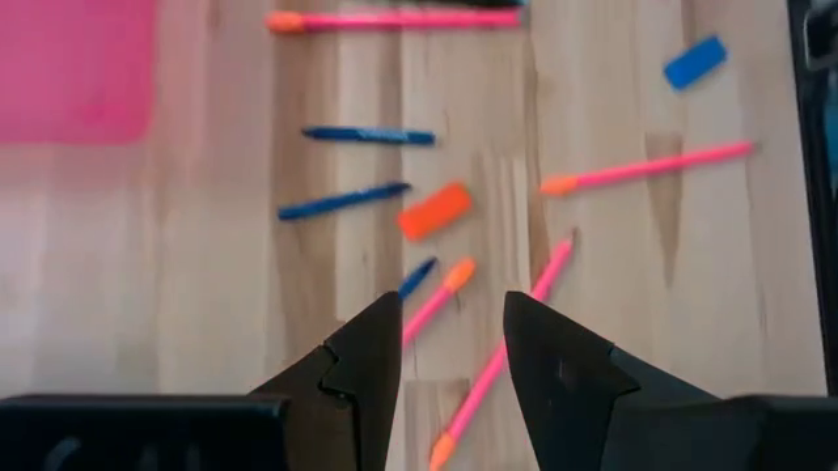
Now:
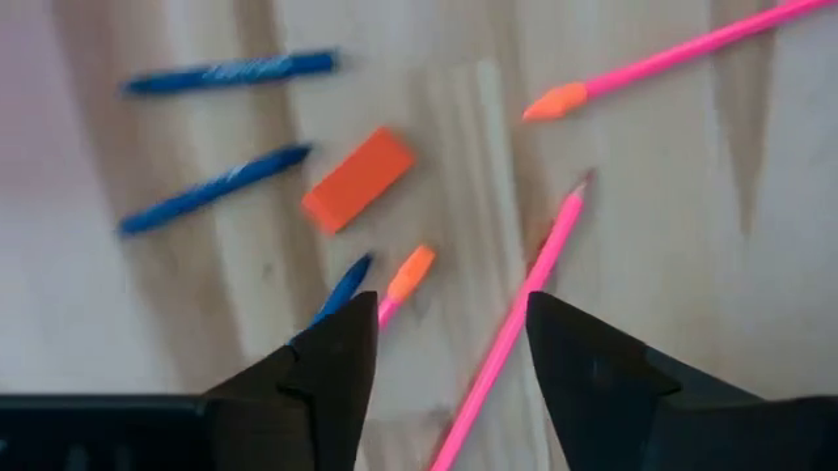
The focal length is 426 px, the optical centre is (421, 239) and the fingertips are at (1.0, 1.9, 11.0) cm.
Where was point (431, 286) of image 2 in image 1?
[469, 288]
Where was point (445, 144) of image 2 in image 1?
[490, 198]
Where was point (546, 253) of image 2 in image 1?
[544, 278]
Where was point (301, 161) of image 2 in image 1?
[399, 193]
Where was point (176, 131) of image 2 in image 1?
[328, 163]
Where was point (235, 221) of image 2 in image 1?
[350, 223]
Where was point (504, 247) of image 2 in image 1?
[519, 270]
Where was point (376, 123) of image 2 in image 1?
[450, 179]
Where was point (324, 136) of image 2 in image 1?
[416, 180]
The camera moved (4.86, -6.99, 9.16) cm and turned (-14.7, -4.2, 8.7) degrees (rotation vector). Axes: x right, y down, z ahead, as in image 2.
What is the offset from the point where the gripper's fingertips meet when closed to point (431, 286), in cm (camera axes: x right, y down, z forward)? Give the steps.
In image 1: (469, 288)
Lens distortion: small
Without the rotation = (469, 288) rotated by (14.7, 4.2, -8.7) degrees = (500, 168)
Shift in y = 168 - 286 = -118 px
Pixels from centre = 168 - 239 = -71 px
Depth = (focal length * move down - pixels from centre * move ahead) / shift = (426 * (-6.99) - (-71) * 9.16) / (-118) = (-2977.74 - (-650.36)) / (-118) = -2327.38 / (-118) = 19.7 cm
Right of the camera = (x - centre x) * depth / focal length = (431 - 421) * 19.7 / 426 = 0.5 cm
Down from the camera = (y - centre y) * depth / focal length = (286 - 239) * 19.7 / 426 = 2.2 cm
From the fingertips = (right, down, depth) - fingertips = (0.5, 2.2, 19.7) - (1.0, 1.9, 11.0) = (-0.5, 0.3, 8.7) cm
Would the fingertips close on that exact spot? no
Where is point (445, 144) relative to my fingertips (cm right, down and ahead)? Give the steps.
In image 1: (490, 198)
Lens distortion: small
Without the rotation = (490, 198) rotated by (14.7, 4.2, -8.7) degrees = (512, 68)
Shift in y = 68 - 144 = -76 px
Pixels from centre = 68 - 239 = -171 px
Depth = (focal length * move down - pixels from centre * move ahead) / shift = (426 * (-6.99) - (-171) * 9.16) / (-76) = (-2977.74 - (-1566.36)) / (-76) = -1411.38 / (-76) = 18.6 cm
Right of the camera = (x - centre x) * depth / focal length = (445 - 421) * 18.6 / 426 = 1.0 cm
Down from the camera = (y - centre y) * depth / focal length = (144 - 239) * 18.6 / 426 = -4.1 cm
From the fingertips = (right, down, depth) - fingertips = (1.0, -4.1, 18.6) - (1.0, 1.9, 11.0) = (0.0, -6.0, 7.6) cm
Would the fingertips close on that exact spot? no
